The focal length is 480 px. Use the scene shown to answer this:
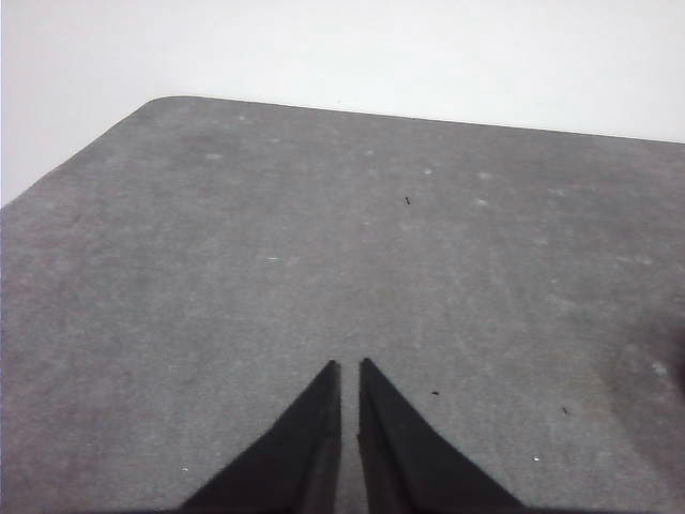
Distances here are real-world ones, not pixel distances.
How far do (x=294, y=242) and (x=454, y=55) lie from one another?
424 mm

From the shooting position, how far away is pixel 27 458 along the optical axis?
0.731 ft

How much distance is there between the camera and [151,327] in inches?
11.90

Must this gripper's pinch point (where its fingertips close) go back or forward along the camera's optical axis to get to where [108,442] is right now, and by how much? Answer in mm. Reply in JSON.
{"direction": "forward", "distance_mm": 110}

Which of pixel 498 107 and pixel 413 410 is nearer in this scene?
pixel 413 410

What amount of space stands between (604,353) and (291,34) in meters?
0.56

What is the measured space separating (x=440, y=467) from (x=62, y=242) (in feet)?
1.24

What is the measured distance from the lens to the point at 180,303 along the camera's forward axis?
323 millimetres

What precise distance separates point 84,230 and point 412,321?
26.8cm

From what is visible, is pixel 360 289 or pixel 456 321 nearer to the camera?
pixel 456 321

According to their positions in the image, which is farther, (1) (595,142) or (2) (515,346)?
(1) (595,142)

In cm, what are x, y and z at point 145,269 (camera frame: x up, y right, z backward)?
(-0.9, -14.8, -35.1)

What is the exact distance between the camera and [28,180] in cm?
74.9

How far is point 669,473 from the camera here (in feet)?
0.80

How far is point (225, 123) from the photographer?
0.63m

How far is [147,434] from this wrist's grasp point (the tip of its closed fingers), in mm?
164

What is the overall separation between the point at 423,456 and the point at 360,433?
182mm

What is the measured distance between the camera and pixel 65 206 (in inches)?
16.45

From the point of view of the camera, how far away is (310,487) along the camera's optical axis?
8.2 centimetres

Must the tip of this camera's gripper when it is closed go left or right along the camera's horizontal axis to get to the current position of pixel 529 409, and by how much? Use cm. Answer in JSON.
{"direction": "right", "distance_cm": 9.9}

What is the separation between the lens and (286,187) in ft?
1.59

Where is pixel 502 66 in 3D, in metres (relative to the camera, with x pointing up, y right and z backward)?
(0.265, 0.211, -0.678)

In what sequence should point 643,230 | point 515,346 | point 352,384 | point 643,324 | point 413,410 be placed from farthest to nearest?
1. point 643,230
2. point 643,324
3. point 515,346
4. point 352,384
5. point 413,410

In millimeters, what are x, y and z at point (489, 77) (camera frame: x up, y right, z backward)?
(254, 196, -688)

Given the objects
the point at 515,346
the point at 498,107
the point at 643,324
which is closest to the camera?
the point at 515,346

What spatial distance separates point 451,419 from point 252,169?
0.35 metres

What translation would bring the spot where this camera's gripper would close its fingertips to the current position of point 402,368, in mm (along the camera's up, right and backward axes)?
(-37, 30, -167)
